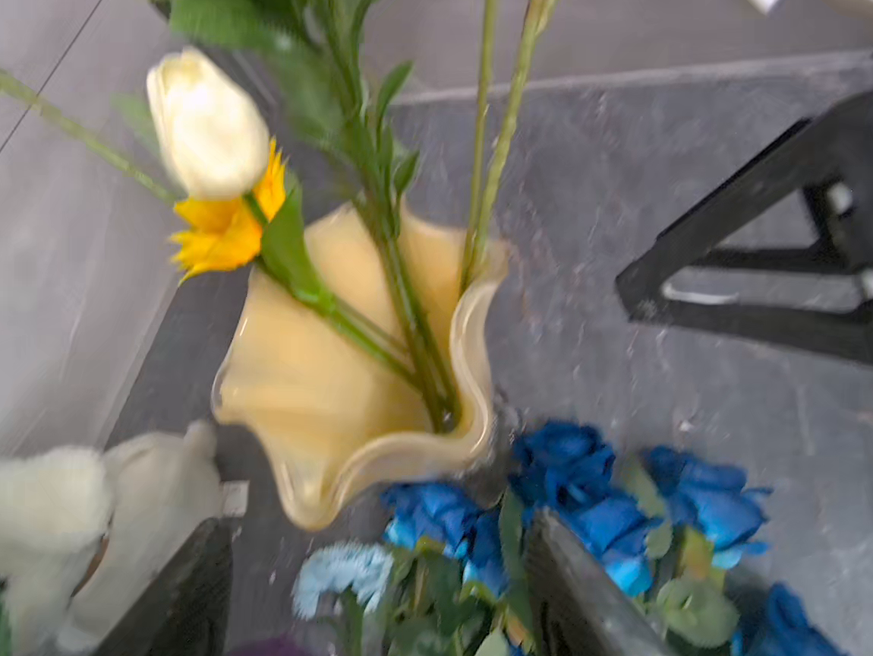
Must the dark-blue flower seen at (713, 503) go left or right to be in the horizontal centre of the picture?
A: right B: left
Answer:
B
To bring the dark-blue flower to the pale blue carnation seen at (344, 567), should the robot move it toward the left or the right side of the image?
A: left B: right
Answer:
A
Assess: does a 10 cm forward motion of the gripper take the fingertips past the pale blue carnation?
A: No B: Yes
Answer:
A
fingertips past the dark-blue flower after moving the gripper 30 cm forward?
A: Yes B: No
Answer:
A
